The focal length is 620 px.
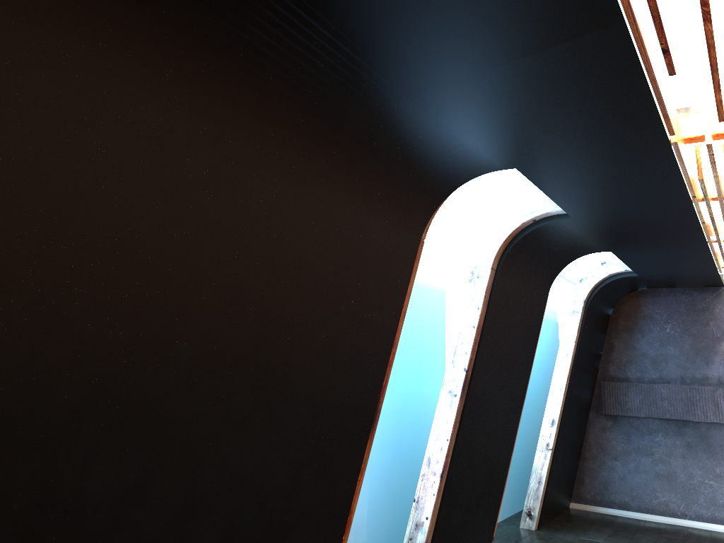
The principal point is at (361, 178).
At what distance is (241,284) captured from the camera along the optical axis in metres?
2.76

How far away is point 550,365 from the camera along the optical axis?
10494mm

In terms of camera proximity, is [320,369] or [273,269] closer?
[273,269]

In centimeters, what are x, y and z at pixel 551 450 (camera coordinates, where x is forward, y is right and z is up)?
(761, 233, -333)

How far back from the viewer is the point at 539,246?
5.61m

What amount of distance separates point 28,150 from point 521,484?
28.3ft

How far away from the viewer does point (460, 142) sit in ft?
11.3

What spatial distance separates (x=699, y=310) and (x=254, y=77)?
829 cm

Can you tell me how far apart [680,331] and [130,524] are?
8.26 meters

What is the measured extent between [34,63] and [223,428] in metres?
1.77

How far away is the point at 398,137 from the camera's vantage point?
10.7 ft

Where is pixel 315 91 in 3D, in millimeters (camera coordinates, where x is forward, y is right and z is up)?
(2708, -202, 380)

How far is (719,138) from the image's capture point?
3.36m

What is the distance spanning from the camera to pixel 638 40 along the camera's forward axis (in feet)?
6.84

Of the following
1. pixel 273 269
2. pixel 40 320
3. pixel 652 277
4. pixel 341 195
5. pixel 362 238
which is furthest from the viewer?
pixel 652 277

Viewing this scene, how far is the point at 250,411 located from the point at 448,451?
2.63 m

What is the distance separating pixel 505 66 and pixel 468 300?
3.04 meters

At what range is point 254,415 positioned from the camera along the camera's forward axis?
2950mm

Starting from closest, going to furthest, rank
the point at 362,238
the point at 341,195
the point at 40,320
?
the point at 40,320 → the point at 341,195 → the point at 362,238

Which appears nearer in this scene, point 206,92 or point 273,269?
point 206,92

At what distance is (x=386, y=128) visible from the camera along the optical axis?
3.14 m

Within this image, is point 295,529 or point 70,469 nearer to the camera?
point 70,469

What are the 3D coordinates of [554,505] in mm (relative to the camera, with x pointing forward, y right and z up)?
(8038, 2497, -4235)
